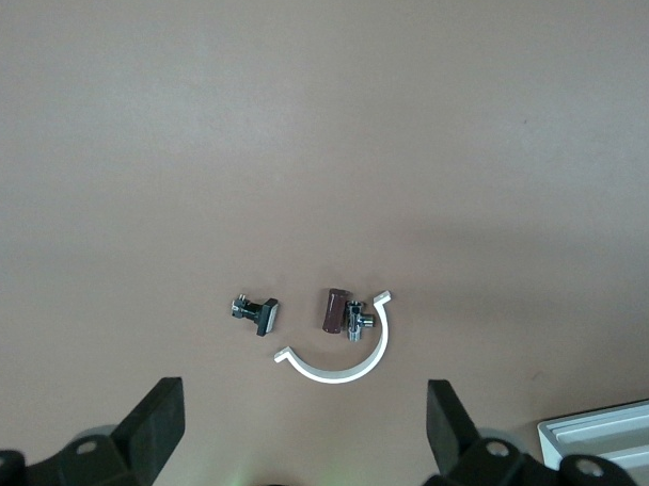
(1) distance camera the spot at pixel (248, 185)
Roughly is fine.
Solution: approximately 594 millimeters
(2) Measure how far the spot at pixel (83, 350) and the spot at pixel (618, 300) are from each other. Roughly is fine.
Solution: approximately 824 millimeters
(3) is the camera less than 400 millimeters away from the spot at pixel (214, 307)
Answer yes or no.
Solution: no
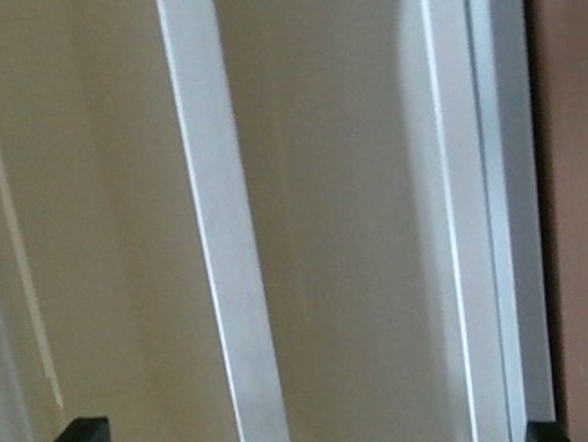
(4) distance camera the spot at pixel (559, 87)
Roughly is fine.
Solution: approximately 178 millimeters
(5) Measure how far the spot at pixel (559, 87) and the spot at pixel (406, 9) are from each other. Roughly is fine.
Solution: approximately 46 millimeters
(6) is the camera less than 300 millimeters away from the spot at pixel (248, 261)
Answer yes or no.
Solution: yes
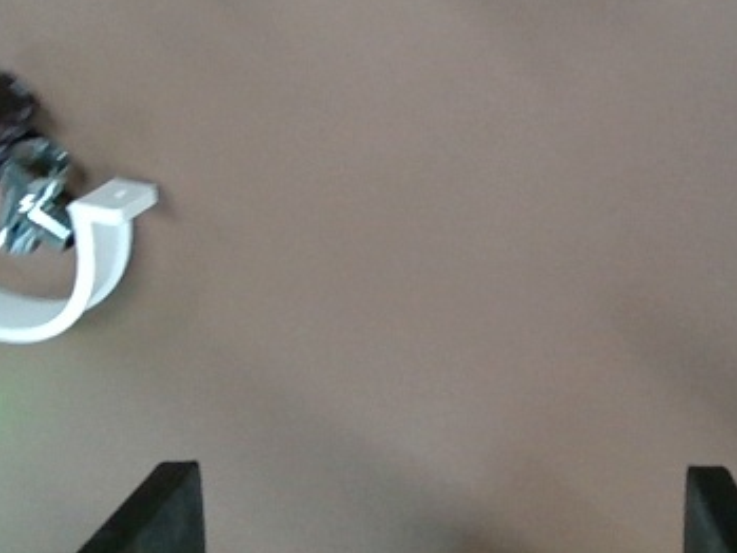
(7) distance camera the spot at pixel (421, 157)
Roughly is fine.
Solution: approximately 303 millimeters
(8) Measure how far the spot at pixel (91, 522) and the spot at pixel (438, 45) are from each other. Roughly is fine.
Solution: approximately 405 millimeters
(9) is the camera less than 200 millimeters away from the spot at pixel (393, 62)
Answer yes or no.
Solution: no
